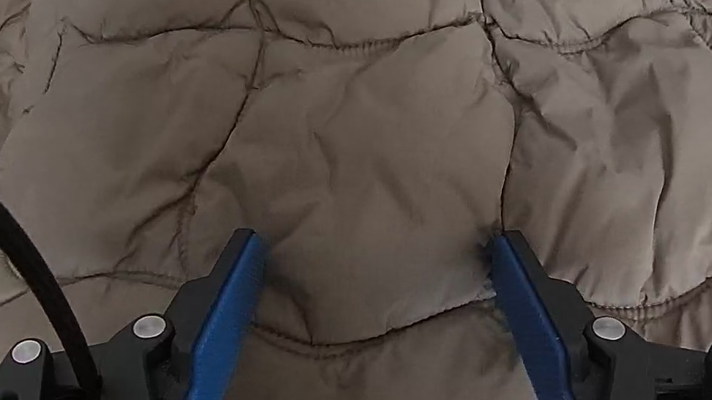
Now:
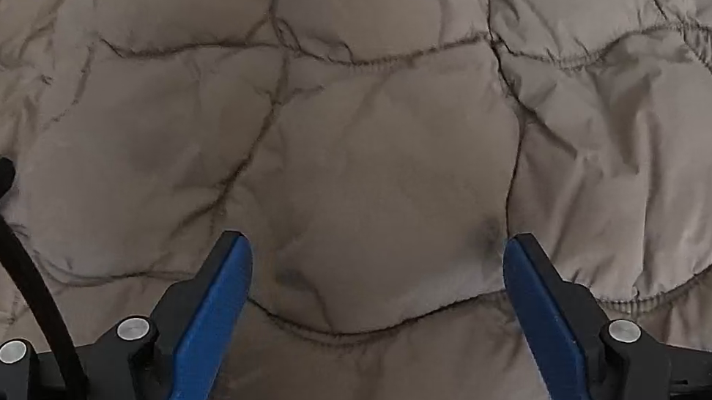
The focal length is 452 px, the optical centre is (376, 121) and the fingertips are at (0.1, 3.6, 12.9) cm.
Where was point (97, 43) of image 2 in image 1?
[68, 29]
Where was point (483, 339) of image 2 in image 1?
[475, 349]
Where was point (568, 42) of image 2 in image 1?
[568, 25]
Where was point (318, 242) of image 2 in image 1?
[301, 243]
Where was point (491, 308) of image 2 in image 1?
[484, 315]
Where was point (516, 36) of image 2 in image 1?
[511, 18]
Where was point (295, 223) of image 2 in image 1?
[276, 220]
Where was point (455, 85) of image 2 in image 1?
[446, 70]
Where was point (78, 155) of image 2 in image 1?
[48, 147]
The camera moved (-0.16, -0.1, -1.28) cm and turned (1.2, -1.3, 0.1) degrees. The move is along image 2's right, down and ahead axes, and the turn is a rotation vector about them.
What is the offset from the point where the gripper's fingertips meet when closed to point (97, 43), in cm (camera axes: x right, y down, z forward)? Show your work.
In image 1: (68, 29)
Lens distortion: too large to triangulate
Estimated depth ≈ 17.4 cm
Right of the camera ≈ -12.6 cm
Down from the camera ≈ -3.5 cm
Offset = (right, down, depth) - fingertips = (-12.6, -3.5, 17.4) - (0.1, 3.6, 12.9) = (-12.7, -7.1, 4.5) cm
Would the fingertips close on that exact spot? no
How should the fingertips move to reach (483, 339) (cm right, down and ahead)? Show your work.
In image 1: (475, 349)
Lens distortion: large, but it mostly cancels out here
With the camera's turn undone = (475, 349) rotated by (-1.2, 1.3, -0.1) degrees = (487, 362)
Disparity in y = 362 - 339 = 23 px
Pixels from centre = 362 - 121 = 241 px
Depth = (focal length * move down - pixels from centre * move ahead) / disparity = (452 * (-0.1) - 241 * (-1.28)) / 23 = (-45.2 - (-308.48)) / 23 = 263.28 / 23 = 11.4 cm
Right of the camera ≈ 3.0 cm
Down from the camera ≈ 6.1 cm
Offset = (right, down, depth) - fingertips = (3.0, 6.1, 11.4) - (0.1, 3.6, 12.9) = (2.9, 2.5, -1.5) cm
Would the fingertips close on that exact spot? no
